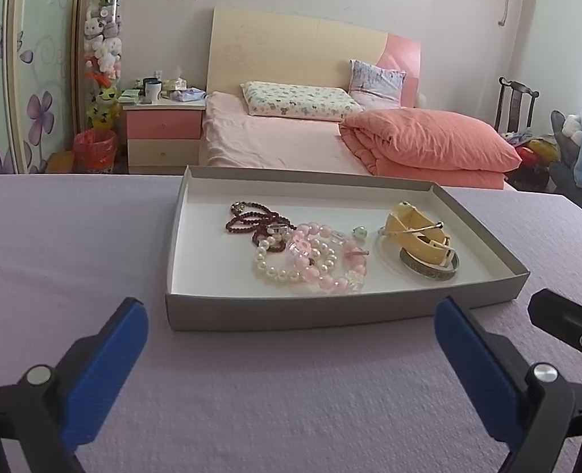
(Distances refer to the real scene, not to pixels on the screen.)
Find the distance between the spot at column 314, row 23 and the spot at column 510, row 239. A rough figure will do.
203 cm

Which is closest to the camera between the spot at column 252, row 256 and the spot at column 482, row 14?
the spot at column 252, row 256

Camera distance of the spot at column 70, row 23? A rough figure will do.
147 cm

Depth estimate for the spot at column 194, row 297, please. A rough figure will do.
21 cm

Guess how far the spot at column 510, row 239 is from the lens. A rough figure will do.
42 cm

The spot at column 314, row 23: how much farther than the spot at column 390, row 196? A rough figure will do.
148 cm

